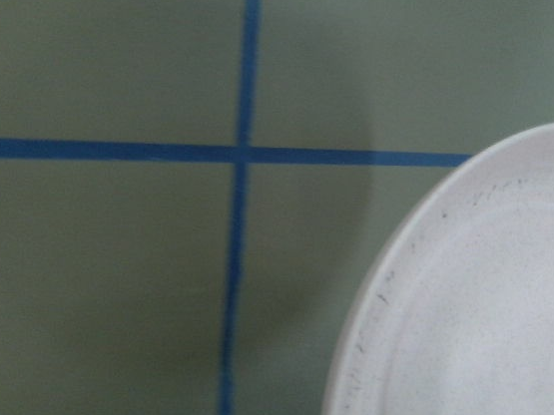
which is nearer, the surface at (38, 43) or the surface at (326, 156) the surface at (38, 43)
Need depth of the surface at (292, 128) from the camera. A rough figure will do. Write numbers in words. twenty-nine centimetres
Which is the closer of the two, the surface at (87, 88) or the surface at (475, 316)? the surface at (475, 316)
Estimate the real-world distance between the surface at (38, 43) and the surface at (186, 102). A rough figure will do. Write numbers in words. eight centimetres
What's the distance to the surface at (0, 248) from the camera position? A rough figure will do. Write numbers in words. twenty-three centimetres
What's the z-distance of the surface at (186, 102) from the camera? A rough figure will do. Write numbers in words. twenty-six centimetres
